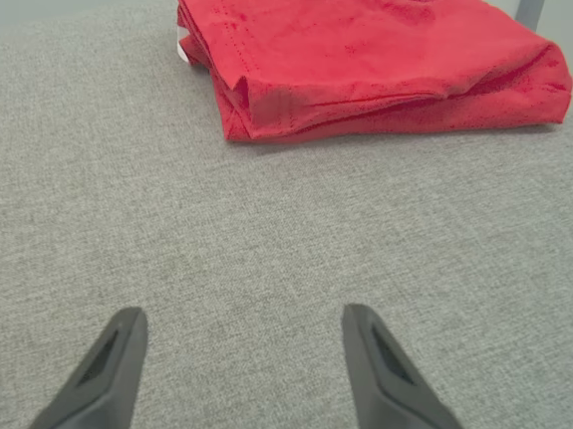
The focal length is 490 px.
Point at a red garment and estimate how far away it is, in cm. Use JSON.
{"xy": [348, 45], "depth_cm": 22.6}
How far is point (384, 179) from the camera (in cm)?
20.8
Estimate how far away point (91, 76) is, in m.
0.271
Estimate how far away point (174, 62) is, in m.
0.277
